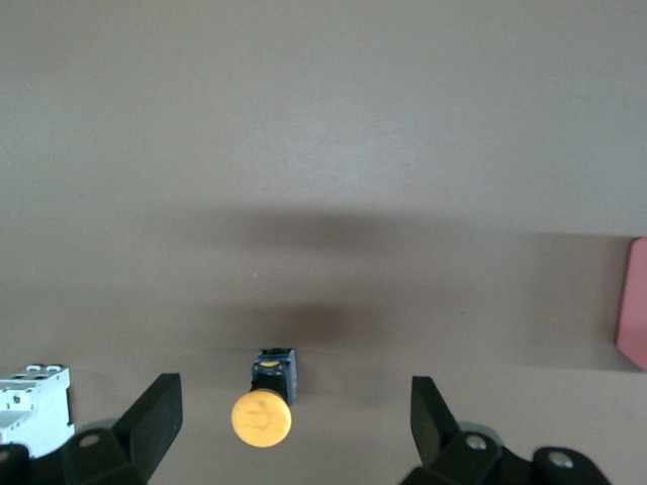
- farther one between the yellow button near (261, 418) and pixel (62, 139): pixel (62, 139)
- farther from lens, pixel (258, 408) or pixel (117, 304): pixel (117, 304)
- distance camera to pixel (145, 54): 296 mm
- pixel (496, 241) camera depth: 309 mm
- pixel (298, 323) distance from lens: 323 mm
